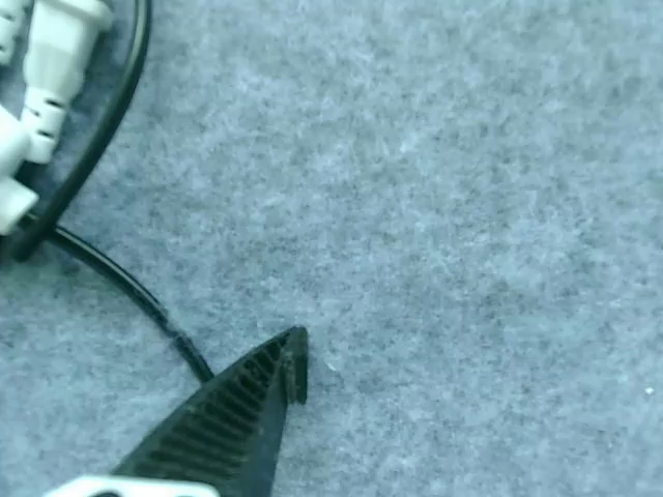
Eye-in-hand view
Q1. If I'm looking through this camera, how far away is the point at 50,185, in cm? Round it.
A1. It's 12 centimeters away.

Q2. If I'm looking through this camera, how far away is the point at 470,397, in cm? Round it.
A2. It's 12 centimeters away.

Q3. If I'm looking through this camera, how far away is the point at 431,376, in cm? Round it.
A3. It's 12 centimeters away.

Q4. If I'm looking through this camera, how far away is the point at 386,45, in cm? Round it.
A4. It's 12 centimeters away.

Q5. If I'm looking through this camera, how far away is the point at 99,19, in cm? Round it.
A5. It's 10 centimeters away.

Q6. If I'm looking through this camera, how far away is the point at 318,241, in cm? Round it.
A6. It's 12 centimeters away.

